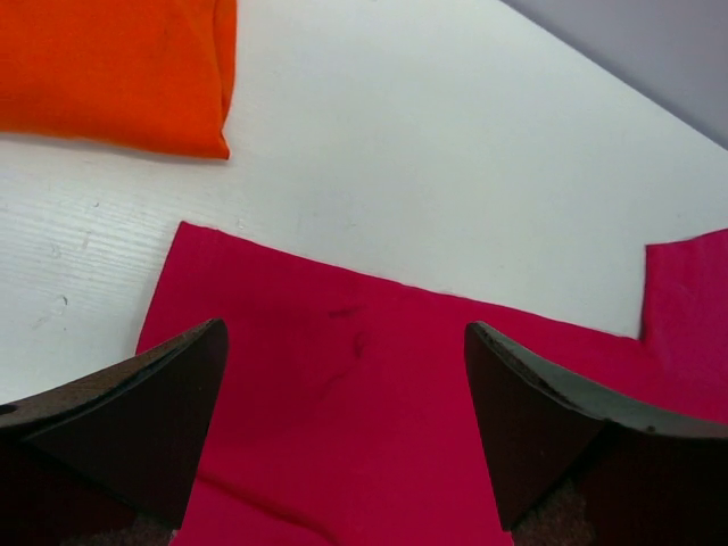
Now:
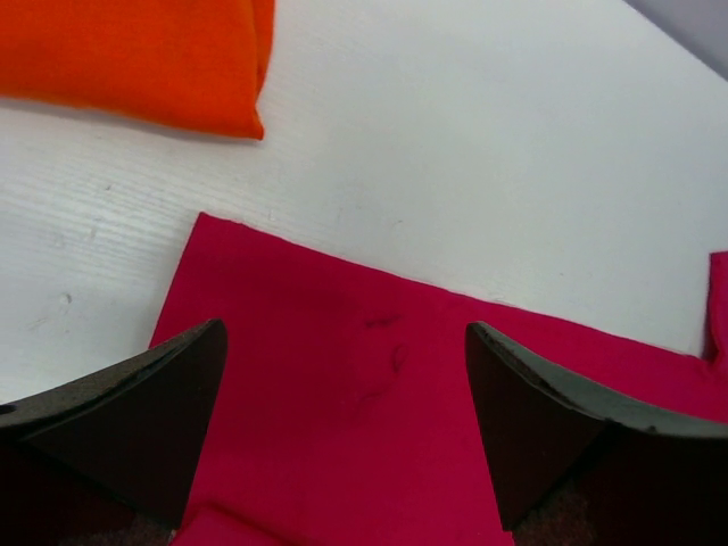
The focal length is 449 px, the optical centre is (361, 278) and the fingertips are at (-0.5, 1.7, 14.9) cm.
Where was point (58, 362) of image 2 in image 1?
[57, 360]
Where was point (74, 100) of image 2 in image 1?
[66, 132]
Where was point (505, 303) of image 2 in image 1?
[453, 293]
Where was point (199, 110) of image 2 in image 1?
[173, 137]
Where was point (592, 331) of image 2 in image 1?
[534, 317]
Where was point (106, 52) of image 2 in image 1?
[91, 92]
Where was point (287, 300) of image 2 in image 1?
[259, 296]
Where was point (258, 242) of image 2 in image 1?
[233, 246]
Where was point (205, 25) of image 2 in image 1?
[175, 67]
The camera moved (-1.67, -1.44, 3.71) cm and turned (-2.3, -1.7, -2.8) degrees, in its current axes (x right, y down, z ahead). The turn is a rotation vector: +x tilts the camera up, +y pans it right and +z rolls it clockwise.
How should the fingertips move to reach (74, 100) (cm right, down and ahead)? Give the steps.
In image 1: (66, 132)
Lens distortion: small
With the camera's turn undone = (66, 132) rotated by (2.3, 1.7, 2.8) degrees = (88, 101)
Shift in x = 88 - 74 = 14 px
Pixels from centre = 88 - 361 = -273 px
Depth = (focal length * move right - pixels from centre * move ahead) / shift = (449 * (-1.67) - (-273) * 3.71) / 14 = (-749.83 - (-1012.83)) / 14 = 263 / 14 = 18.8 cm
Right of the camera ~ -12.2 cm
Down from the camera ~ -7.6 cm
From the fingertips = (right, down, depth) - fingertips = (-12.2, -7.6, 18.8) - (-0.5, 1.7, 14.9) = (-11.7, -9.3, 3.9) cm
Between the fingers? no
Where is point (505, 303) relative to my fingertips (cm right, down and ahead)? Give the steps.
In image 1: (453, 293)
Lens distortion: small
With the camera's turn undone = (453, 293) rotated by (2.3, 1.7, 2.8) degrees = (466, 280)
Shift in x = 466 - 505 = -39 px
Pixels from centre = 466 - 361 = 105 px
Depth = (focal length * move right - pixels from centre * move ahead) / shift = (449 * (-1.67) - 105 * 3.71) / (-39) = (-749.83 - 389.55) / (-39) = -1139.38 / (-39) = 29.2 cm
Right of the camera = (x - centre x) * depth / focal length = (505 - 361) * 29.2 / 449 = 9.4 cm
Down from the camera = (y - centre y) * depth / focal length = (303 - 278) * 29.2 / 449 = 1.6 cm
From the fingertips = (right, down, depth) - fingertips = (9.4, 1.6, 29.2) - (-0.5, 1.7, 14.9) = (9.9, -0.1, 14.3) cm
Between the fingers? no
